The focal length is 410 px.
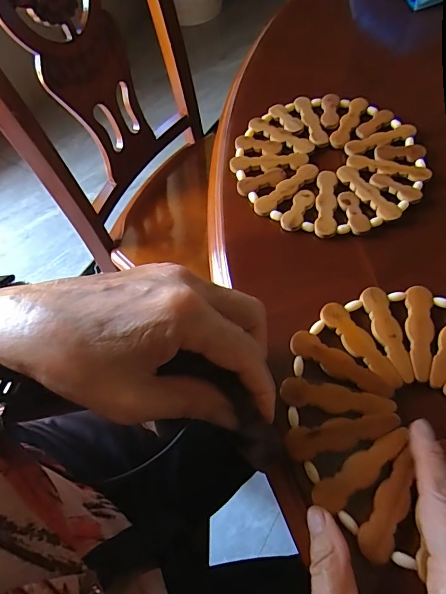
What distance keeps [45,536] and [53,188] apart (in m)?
0.535

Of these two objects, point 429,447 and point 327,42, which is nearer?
point 429,447

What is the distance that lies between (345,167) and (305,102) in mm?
91

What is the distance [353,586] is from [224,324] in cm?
13.5

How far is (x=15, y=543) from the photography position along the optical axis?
0.201 m

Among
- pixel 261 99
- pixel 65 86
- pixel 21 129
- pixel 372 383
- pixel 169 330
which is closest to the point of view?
pixel 169 330

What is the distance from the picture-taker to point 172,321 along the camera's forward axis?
7.36 inches

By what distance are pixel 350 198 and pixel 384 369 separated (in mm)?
145

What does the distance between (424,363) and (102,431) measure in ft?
1.076

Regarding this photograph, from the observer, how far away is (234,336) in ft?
0.665

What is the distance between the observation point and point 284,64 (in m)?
0.464

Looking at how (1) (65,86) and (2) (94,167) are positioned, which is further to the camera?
(2) (94,167)

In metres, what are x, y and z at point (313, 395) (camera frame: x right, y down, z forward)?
(0.056, 0.062, 0.253)

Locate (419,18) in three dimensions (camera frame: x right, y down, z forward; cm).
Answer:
(22.9, -32.5, 47.2)

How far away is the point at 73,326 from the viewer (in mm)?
190

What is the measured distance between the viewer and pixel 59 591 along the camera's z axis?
0.199 meters

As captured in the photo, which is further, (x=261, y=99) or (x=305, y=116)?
(x=261, y=99)

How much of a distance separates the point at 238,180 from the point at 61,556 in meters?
0.291

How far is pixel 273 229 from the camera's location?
32.8 centimetres

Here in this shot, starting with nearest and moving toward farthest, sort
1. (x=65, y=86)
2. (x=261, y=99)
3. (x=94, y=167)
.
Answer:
(x=261, y=99) < (x=65, y=86) < (x=94, y=167)

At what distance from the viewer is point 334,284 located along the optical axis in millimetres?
292

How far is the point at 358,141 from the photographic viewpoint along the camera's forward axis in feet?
1.175

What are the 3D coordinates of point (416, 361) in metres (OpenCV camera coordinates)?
(0.124, 0.041, 0.260)
